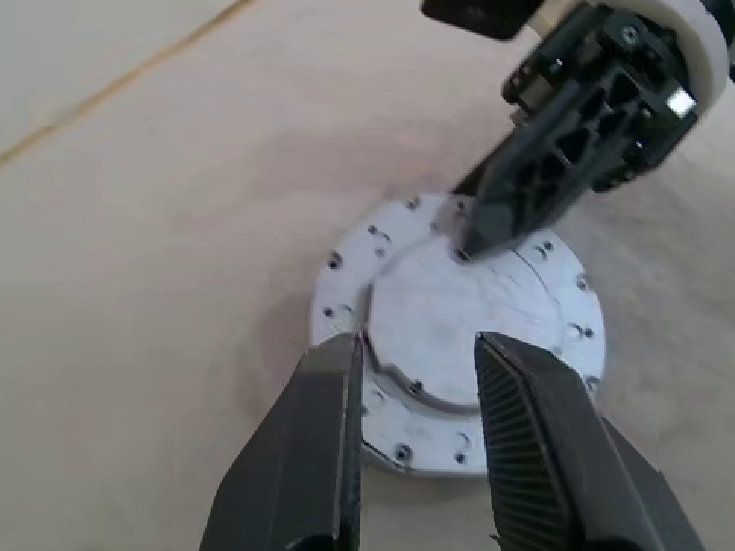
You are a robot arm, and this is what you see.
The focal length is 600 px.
How far does the surface at x=585, y=462 lie from the point of view of this shot?
(A) 3.5 inches
(B) 2.5 inches
(C) 1.7 inches
(B) 2.5 inches
Which is at less depth: the surface at x=453, y=196 or the surface at x=319, y=196?
(A) the surface at x=453, y=196
(B) the surface at x=319, y=196
(A) the surface at x=453, y=196
how far is it the surface at x=585, y=462 to the surface at x=716, y=369
(A) 5.4 inches
(B) 2.2 inches
(C) 3.4 inches
(D) 8.4 inches
(D) 8.4 inches
I want to know how far the surface at x=351, y=304 is from the camera.
(A) 7.6 inches
(B) 5.3 inches
(A) 7.6 inches
Let me know the depth of the surface at x=716, y=26.
(A) 13.4 inches
(B) 7.7 inches
(B) 7.7 inches
quick check: the surface at x=716, y=369 or the surface at x=538, y=255 closer to cam?
(A) the surface at x=538, y=255
(B) the surface at x=716, y=369
(A) the surface at x=538, y=255
how far away is the surface at x=319, y=196 from the surface at x=538, y=255
(A) 4.3 inches
(B) 1.1 inches
(C) 8.7 inches
(D) 2.1 inches
(A) 4.3 inches
